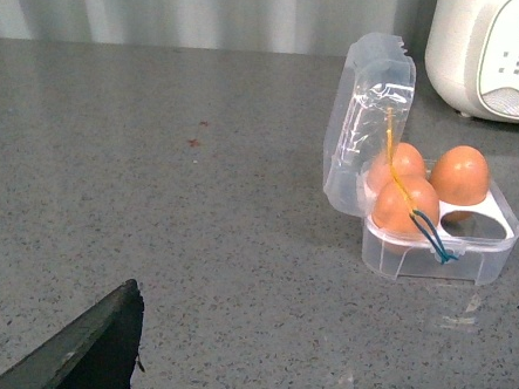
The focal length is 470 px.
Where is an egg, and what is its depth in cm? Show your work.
Pixel: (391, 210)
Edges: (378, 195), (438, 215)
Span in the image = sqrt((438 - 378)**2 + (215 - 195)**2) = 63 px
Actual span ~ 3.9 cm
Distance from the camera = focal length * actual span / span in the image = 470 * 3.9 / 63 = 29.1 cm
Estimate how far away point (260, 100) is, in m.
0.575
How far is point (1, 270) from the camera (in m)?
0.296
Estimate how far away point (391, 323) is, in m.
0.273
